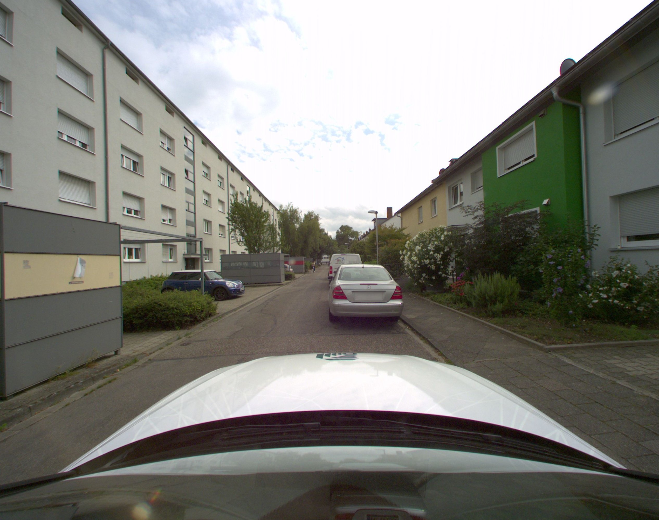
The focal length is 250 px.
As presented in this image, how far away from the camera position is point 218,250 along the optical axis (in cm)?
2740

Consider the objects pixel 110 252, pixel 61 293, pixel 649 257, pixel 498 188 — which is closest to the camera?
pixel 61 293

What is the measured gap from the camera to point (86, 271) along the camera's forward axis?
3.89 m

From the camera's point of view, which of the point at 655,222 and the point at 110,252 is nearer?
the point at 110,252

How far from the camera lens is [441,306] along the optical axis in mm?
7272

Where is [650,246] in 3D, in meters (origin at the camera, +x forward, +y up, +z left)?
(5.55, 0.31, -7.24)

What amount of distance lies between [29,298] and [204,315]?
12.4 ft

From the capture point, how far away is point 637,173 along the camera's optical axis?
557cm

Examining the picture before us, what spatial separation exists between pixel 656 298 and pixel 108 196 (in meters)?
20.6

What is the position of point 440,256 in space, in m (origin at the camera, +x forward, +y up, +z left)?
(8.72, 0.12, -3.87)

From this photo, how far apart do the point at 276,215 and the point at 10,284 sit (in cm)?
5782

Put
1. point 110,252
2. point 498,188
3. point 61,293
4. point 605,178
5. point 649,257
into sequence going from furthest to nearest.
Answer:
point 498,188 → point 605,178 → point 649,257 → point 110,252 → point 61,293

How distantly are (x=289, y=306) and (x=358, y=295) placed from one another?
3905mm

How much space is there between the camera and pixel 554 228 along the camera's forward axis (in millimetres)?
7094

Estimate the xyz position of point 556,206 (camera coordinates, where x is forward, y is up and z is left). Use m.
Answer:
(7.03, 1.49, -6.46)

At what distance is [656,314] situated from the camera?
4446 mm

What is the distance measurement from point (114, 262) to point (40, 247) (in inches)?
44.0

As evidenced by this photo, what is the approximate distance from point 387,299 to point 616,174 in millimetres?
6419

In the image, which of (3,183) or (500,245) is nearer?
(500,245)

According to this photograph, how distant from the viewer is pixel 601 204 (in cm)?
635

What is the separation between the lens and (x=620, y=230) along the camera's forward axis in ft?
20.1

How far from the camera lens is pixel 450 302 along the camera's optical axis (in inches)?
290

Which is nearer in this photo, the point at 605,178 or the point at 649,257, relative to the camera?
the point at 649,257
